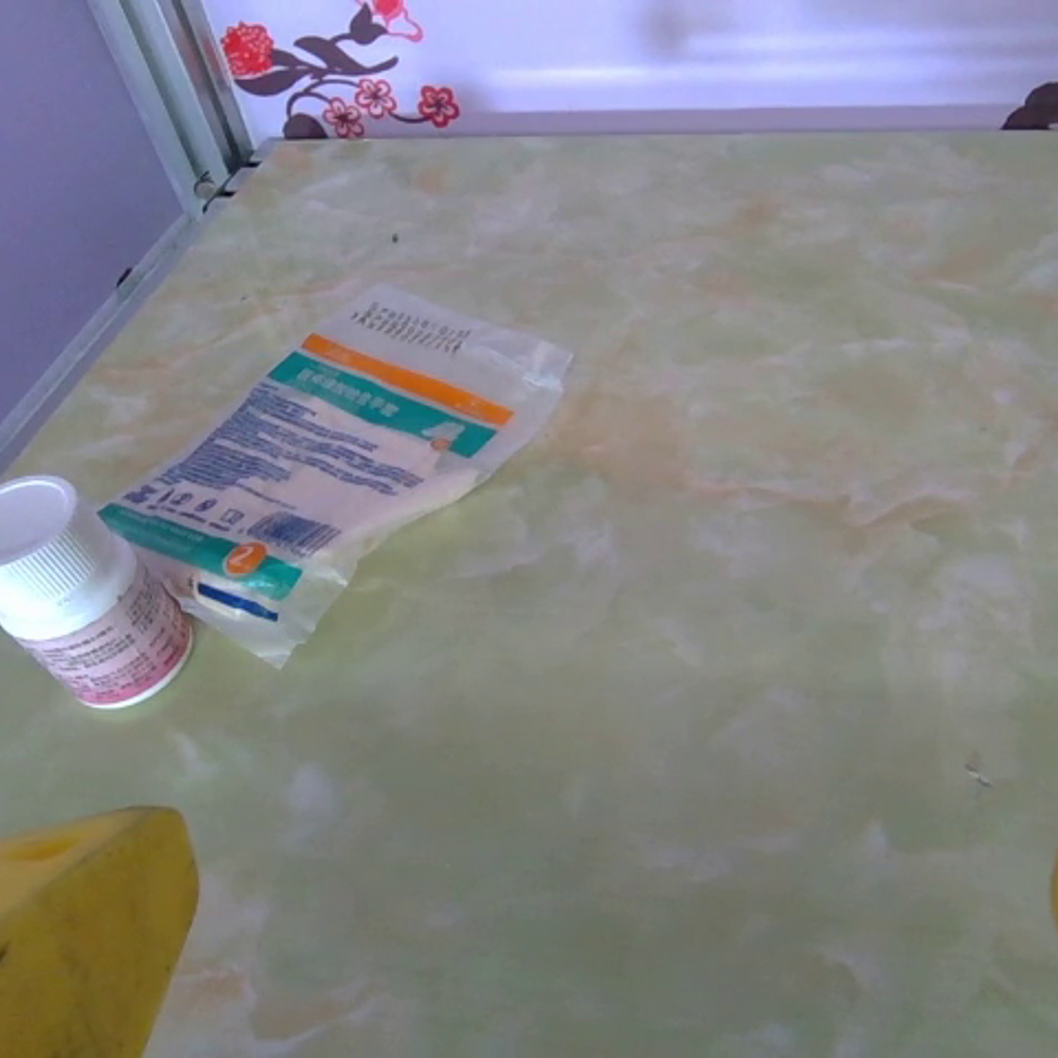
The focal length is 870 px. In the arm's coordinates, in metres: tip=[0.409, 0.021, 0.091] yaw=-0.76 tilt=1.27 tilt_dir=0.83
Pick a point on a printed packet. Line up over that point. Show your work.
Printed packet: at (344, 452)
Spot straight below the gripper: (646, 1002)
Offset right in the picture ≈ -0.082 m
Offset up in the picture ≈ 0.134 m
Picture right, in the arm's axes = (cos(yaw), sin(yaw)) = (cos(-0.76), sin(-0.76)) = (0.725, -0.689)
Picture up, in the arm's axes = (-sin(yaw), cos(yaw)) = (0.689, 0.725)
Move = offset right · picture right + offset up · picture up = -0.082 · (0.725, -0.689) + 0.134 · (0.689, 0.725) = (0.033, 0.154) m
Target = tip + move = (0.409, 0.021) + (0.033, 0.154) = (0.442, 0.175) m
Distance to move = √(0.033² + 0.154²) = 0.157 m
Already lined up (within 0.02 m)? 0.157 ≥ 0.02, so no
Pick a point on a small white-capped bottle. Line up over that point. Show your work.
Small white-capped bottle: at (67, 591)
Spot straight below the gripper: (646, 1002)
Offset right in the picture ≈ -0.113 m
Offset up in the picture ≈ 0.062 m
Picture right, in the arm's axes = (cos(yaw), sin(yaw)) = (cos(-0.76), sin(-0.76)) = (0.725, -0.689)
Picture up, in the arm's axes = (-sin(yaw), cos(yaw)) = (0.689, 0.725)
Move = offset right · picture right + offset up · picture up = -0.113 · (0.725, -0.689) + 0.062 · (0.689, 0.725) = (-0.039, 0.123) m
Target = tip + move = (0.409, 0.021) + (-0.039, 0.123) = (0.370, 0.144) m
Distance to move = √((-0.039)² + 0.123²) = 0.129 m
Already lined up (within 0.02 m)? 0.129 ≥ 0.02, so no
